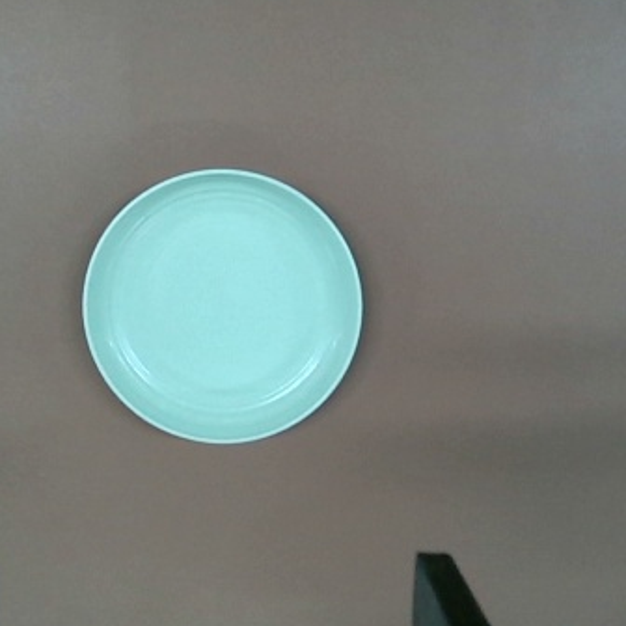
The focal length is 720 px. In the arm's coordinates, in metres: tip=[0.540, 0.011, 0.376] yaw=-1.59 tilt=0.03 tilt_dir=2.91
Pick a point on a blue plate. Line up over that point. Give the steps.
Blue plate: pixel (222, 285)
Spot straight below the gripper: (241, 314)
Offset right in the picture ≈ -0.013 m
Offset up in the picture ≈ 0.021 m
Picture right, in the arm's axes = (cos(yaw), sin(yaw)) = (cos(-1.59), sin(-1.59)) = (-0.019, -1.000)
Picture up, in the arm's axes = (-sin(yaw), cos(yaw)) = (1.000, -0.019)
Move = offset right × picture right + offset up × picture up = -0.013 × (-0.019, -1.000) + 0.021 × (1.000, -0.019) = (0.021, 0.013) m
New position = tip + move = (0.540, 0.011) + (0.021, 0.013) = (0.561, 0.024) m
Length of the move = √(0.021² + 0.013²) = 0.025 m
Lined up already (within 0.02 m)? 0.025 ≥ 0.02, so no
